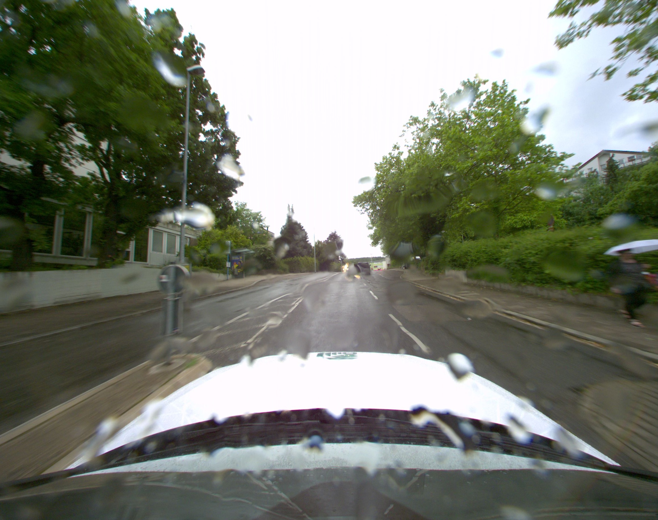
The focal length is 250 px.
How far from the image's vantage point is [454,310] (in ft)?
24.7

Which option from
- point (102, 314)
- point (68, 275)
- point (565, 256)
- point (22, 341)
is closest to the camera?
point (22, 341)

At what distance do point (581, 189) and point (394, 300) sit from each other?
235 ft

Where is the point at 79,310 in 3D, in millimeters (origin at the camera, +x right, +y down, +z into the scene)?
(-8248, 1677, 7998)

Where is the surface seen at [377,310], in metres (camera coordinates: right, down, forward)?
(1.35, 1.58, 7.62)

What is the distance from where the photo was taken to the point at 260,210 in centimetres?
3861

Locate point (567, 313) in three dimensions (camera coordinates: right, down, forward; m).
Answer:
(5.93, 1.37, 6.24)

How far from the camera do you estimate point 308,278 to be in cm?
2487

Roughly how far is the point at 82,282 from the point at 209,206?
6.69 m

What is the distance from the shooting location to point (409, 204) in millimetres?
23482

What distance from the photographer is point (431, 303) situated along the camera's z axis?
881cm

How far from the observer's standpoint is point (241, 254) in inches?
979

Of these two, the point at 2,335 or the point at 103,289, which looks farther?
the point at 103,289

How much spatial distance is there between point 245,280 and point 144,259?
8038 mm

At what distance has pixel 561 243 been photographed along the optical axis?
863 cm

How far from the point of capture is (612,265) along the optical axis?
528cm

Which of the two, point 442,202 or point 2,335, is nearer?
point 2,335

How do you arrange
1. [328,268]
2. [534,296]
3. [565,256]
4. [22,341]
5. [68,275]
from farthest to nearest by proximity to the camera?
[328,268] > [68,275] > [534,296] > [565,256] > [22,341]

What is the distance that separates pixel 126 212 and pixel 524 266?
1896 centimetres

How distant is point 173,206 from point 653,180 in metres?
43.5

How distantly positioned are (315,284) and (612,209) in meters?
35.0

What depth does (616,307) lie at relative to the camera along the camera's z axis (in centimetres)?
555

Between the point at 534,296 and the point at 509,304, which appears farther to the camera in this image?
the point at 534,296
